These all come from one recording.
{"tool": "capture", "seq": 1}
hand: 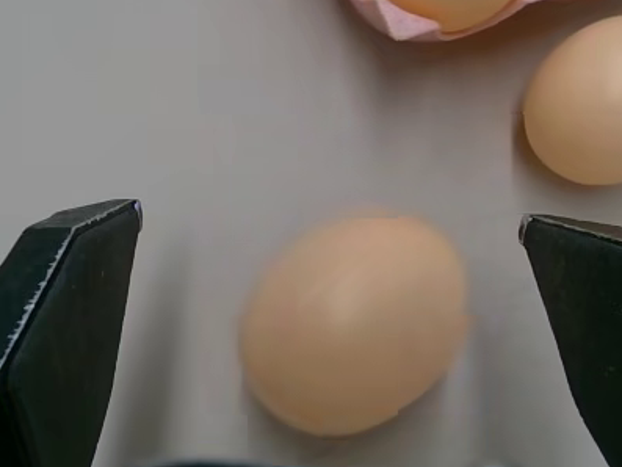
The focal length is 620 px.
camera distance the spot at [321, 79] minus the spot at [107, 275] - 0.073 m
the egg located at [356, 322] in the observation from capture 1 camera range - 0.107 m
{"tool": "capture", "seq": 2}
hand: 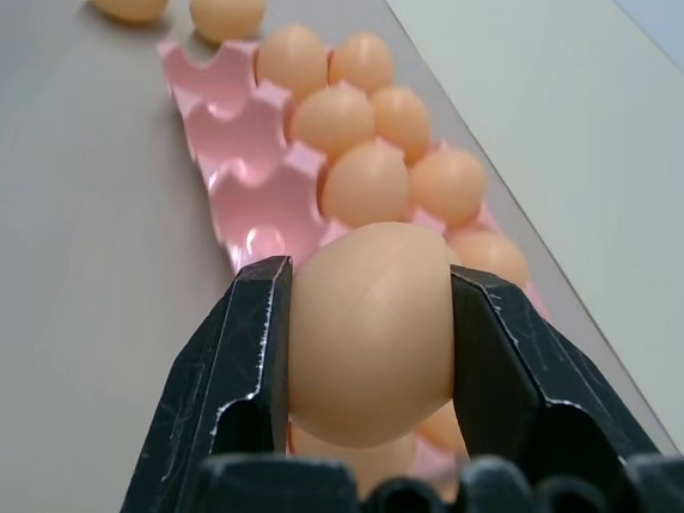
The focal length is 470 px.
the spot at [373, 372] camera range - 0.082 m
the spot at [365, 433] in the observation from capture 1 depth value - 0.130 m
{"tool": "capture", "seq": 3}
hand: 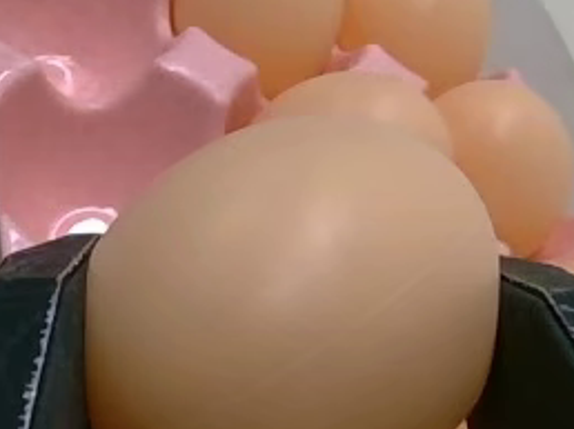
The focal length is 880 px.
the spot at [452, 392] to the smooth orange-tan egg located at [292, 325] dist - 0.018 m
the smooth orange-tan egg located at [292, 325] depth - 0.075 m
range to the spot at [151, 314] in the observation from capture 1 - 0.129 m
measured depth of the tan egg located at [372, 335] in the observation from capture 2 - 0.082 m
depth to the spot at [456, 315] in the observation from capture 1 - 0.117 m
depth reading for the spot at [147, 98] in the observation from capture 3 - 0.178 m
